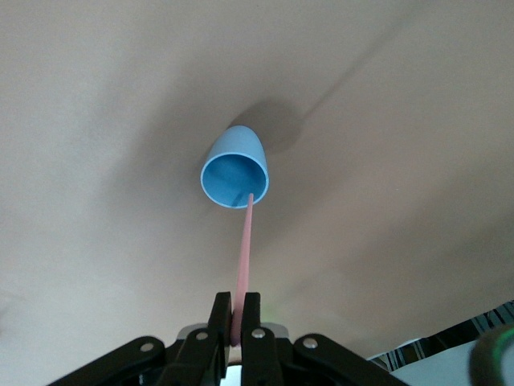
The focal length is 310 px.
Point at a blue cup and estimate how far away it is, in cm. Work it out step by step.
Location: (234, 172)
Edges: (234, 126), (234, 207)
Span in the image = 207 - 126 = 81 px
Actual span ~ 10.6 cm
Depth = focal length * actual span / span in the image = 310 * 10.6 / 81 = 40.6 cm
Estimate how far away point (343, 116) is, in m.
0.42
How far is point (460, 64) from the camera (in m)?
0.38
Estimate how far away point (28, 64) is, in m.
0.38
